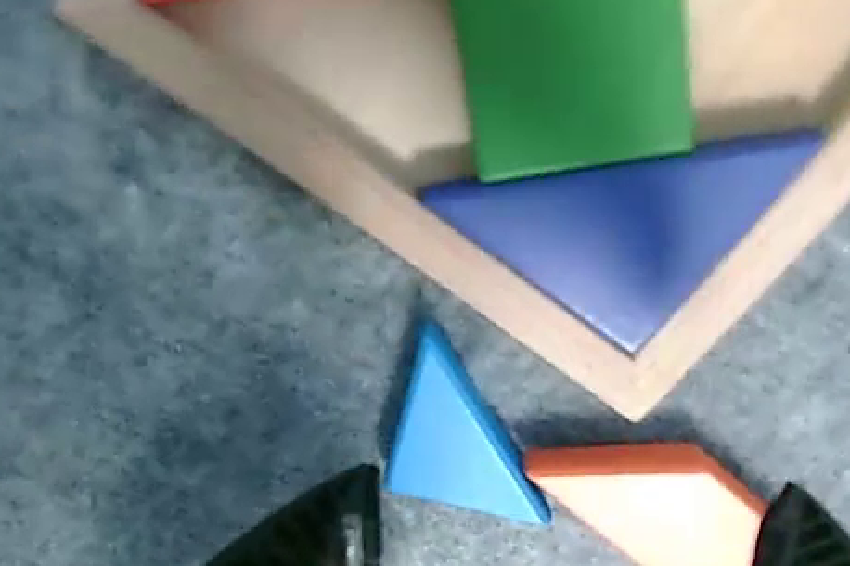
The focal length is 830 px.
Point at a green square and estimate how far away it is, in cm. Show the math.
Pixel: (566, 15)
Endpoints: (462, 64), (683, 31)
Size in the image = sqrt((683 - 462)^2 + (64 - 31)^2) = 223 px
Real size ≈ 3.4 cm
Depth = focal length * real size / size in the image = 830 * 3.4 / 223 = 12.7 cm
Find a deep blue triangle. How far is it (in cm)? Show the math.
Pixel: (617, 242)
Endpoints: (621, 164), (647, 340)
Size in the image = sqrt((647 - 621)^2 + (340 - 164)^2) = 178 px
Real size ≈ 3.2 cm
Depth = focal length * real size / size in the image = 830 * 3.2 / 178 = 14.9 cm
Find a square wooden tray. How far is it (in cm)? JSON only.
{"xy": [843, 6], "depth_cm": 13.1}
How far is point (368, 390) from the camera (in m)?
0.164
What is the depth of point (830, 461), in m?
0.168
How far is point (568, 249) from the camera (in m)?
0.143
